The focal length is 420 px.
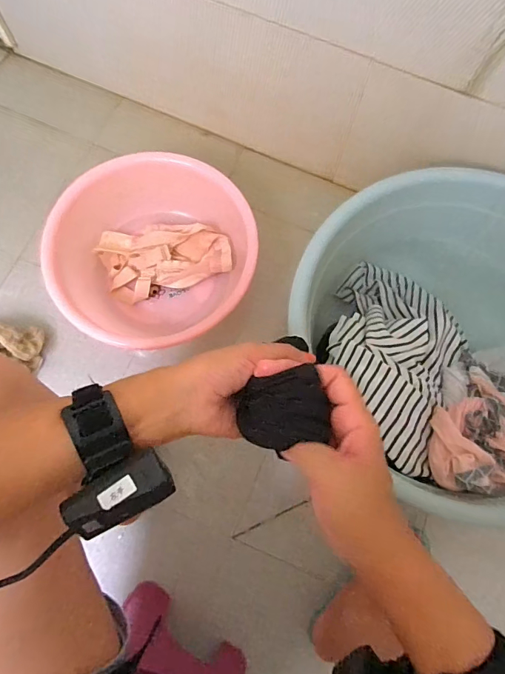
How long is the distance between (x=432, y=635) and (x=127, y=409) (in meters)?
0.239

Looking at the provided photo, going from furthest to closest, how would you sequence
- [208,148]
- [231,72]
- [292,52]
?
1. [208,148]
2. [231,72]
3. [292,52]

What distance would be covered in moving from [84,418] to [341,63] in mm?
719

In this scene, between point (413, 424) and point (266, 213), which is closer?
point (413, 424)

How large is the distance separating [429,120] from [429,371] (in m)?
0.408

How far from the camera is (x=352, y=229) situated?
0.674 metres

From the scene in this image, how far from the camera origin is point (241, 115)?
86.8 cm

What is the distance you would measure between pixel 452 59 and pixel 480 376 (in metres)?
0.473

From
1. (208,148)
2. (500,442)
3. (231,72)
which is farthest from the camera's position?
(208,148)

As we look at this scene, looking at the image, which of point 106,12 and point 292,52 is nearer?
point 292,52

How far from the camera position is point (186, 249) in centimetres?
83.1

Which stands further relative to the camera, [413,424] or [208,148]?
[208,148]

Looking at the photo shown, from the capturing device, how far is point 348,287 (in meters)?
0.813

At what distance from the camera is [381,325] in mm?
700

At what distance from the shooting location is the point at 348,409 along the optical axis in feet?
0.970

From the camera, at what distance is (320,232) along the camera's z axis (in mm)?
639

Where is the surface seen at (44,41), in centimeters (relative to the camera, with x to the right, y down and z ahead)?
(-45.3, -64.5, 92.3)

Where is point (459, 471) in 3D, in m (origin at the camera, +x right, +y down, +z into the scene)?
(0.275, 0.178, 0.562)

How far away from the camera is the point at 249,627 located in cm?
69.2

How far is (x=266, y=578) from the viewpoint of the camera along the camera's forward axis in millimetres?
713

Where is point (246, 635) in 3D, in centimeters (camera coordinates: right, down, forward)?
(-0.9, 48.5, 68.9)

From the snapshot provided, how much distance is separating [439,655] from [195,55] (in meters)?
0.963

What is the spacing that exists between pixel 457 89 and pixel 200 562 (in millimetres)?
850
